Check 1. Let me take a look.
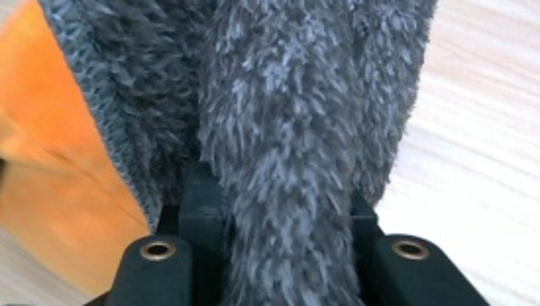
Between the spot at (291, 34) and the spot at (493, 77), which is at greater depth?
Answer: the spot at (493, 77)
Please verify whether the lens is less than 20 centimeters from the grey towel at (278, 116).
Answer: yes
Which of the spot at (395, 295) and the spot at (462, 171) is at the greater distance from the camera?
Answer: the spot at (462, 171)
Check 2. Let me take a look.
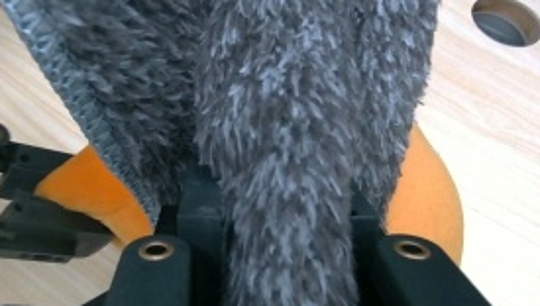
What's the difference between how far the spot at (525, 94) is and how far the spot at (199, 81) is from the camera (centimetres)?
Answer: 20.8 centimeters
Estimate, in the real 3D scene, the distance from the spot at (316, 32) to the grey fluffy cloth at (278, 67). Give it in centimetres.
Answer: 1.0 centimeters
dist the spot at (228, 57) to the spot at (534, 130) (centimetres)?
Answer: 26.4 centimeters
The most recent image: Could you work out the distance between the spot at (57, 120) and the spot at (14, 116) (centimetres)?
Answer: 2.5 centimeters
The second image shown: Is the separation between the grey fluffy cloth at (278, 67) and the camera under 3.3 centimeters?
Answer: no
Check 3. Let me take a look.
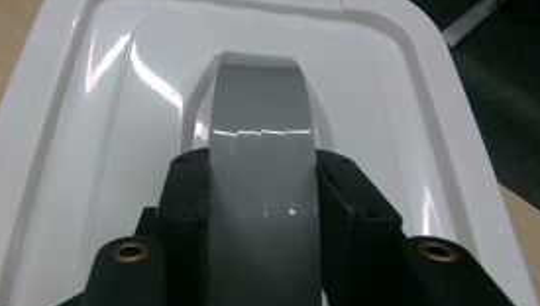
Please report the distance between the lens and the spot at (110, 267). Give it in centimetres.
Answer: 6.4 centimeters
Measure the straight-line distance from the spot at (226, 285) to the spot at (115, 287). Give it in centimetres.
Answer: 3.3 centimeters
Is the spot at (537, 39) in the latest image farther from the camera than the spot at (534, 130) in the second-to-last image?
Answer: yes
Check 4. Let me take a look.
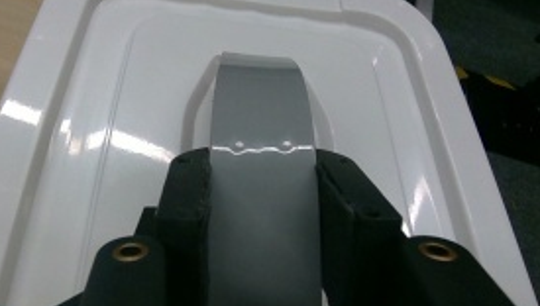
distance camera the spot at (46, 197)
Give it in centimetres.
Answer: 13.0 centimeters
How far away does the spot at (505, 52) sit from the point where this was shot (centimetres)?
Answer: 171.7 centimeters
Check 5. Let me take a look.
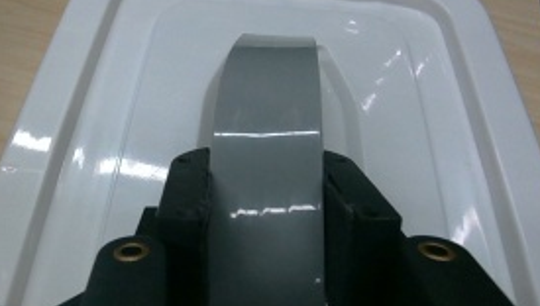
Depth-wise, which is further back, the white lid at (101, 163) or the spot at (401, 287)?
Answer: the white lid at (101, 163)
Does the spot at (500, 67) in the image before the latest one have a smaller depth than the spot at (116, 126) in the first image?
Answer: no
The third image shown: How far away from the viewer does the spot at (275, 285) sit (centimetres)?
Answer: 9.0 centimeters
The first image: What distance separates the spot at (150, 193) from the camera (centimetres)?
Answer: 9.8 centimeters
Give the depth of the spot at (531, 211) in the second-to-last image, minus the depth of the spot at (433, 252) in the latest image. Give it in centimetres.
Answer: 121.0 centimeters
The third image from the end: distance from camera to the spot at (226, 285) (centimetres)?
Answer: 8.9 centimeters
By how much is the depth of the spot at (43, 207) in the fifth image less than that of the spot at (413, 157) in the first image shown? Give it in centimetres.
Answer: 10.7 centimeters
